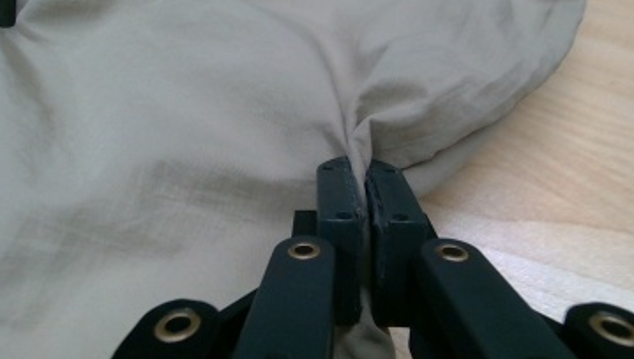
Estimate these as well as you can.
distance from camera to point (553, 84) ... 17.8 cm
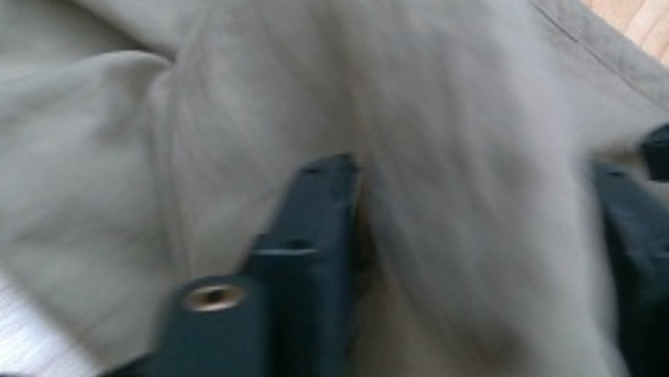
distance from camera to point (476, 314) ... 8.2 cm
